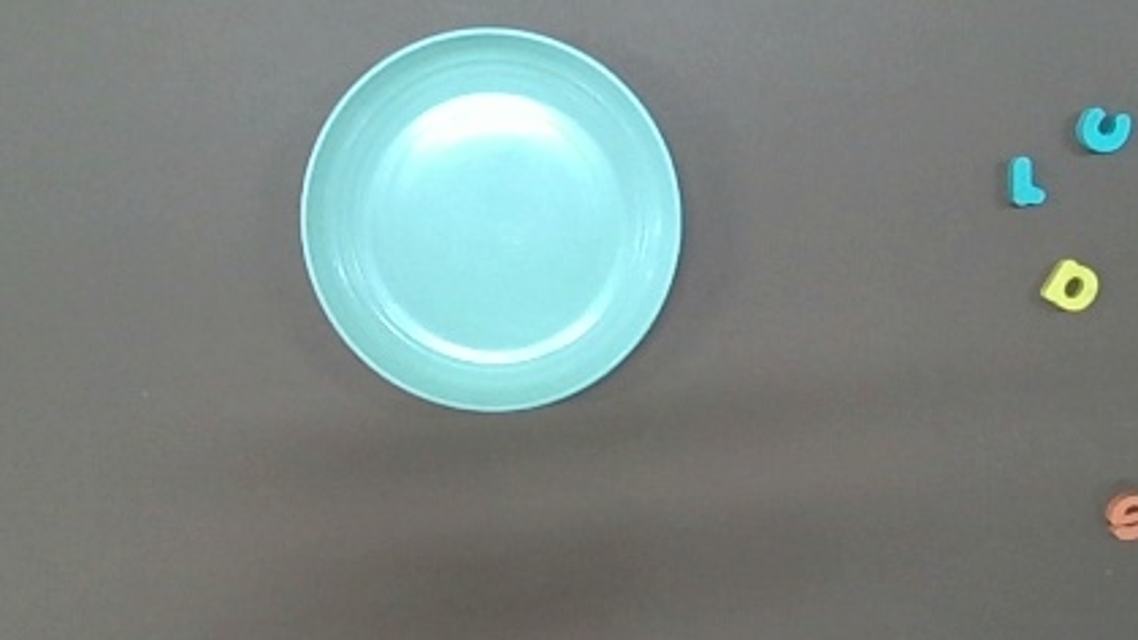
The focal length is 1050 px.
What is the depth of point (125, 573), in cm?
61.2
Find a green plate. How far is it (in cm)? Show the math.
Location: (494, 210)
Opposite edges: (490, 31), (490, 410)
Apparent span = 410 − 31 = 379 px
Real span ≈ 19.6 cm
Depth = focal length × real span / apparent span = 1050 × 19.6 / 379 = 54.3 cm
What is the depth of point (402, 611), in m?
0.612
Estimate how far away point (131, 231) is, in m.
0.574
